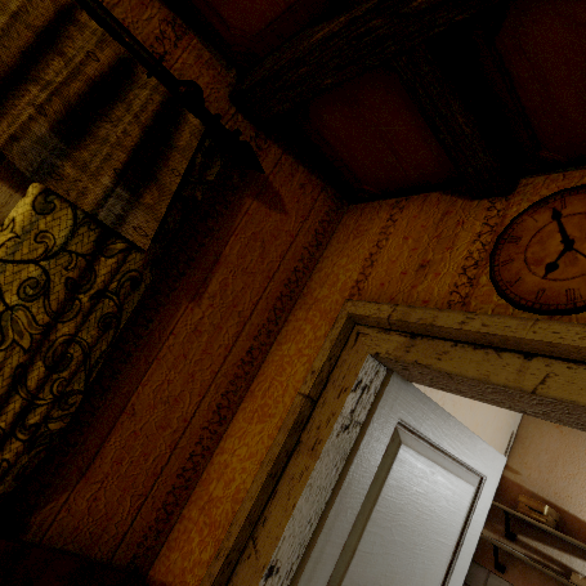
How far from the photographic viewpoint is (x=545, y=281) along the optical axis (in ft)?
3.69

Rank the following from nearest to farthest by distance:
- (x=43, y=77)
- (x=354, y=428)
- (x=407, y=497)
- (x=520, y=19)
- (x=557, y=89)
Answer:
(x=520, y=19)
(x=557, y=89)
(x=43, y=77)
(x=354, y=428)
(x=407, y=497)

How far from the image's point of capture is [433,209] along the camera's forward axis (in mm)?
1662

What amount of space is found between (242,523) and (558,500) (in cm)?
282

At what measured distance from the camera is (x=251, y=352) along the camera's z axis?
1.88 m

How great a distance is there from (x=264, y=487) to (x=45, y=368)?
2.59ft

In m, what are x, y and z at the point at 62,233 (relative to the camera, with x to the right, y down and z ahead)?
(-0.67, -0.17, 1.29)

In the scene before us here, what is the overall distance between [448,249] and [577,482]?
2.68 meters

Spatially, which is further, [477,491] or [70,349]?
[477,491]

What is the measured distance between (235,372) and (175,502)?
580 millimetres

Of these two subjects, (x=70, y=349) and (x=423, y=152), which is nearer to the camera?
(x=70, y=349)

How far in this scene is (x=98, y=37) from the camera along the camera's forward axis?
1.30 metres

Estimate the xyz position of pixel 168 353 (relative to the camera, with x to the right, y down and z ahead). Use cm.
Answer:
(-49, 24, 167)

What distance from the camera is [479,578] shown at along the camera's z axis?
300 centimetres

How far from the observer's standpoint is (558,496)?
293cm

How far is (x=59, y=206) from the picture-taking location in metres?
1.29

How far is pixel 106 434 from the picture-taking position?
61.2 inches

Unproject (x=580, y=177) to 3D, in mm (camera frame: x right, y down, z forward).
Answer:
(906, -364, 1243)

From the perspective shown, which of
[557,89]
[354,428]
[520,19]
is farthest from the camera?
[354,428]

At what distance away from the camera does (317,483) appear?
1356 millimetres

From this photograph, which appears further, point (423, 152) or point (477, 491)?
point (477, 491)

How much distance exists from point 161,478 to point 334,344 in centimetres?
89

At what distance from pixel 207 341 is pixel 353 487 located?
2.70 feet
